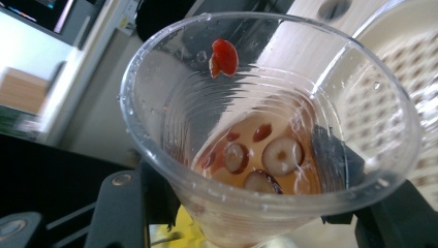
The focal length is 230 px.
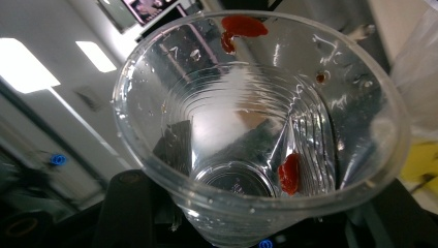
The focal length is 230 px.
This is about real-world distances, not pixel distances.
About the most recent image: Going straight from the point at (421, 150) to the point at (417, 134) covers 0.02 meters.
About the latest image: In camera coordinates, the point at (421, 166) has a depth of 0.22 meters.
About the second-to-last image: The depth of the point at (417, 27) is 0.16 meters.
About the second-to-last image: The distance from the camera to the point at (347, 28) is 0.32 meters.
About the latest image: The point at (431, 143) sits 0.21 meters from the camera.
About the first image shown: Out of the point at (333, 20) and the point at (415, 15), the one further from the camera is the point at (333, 20).
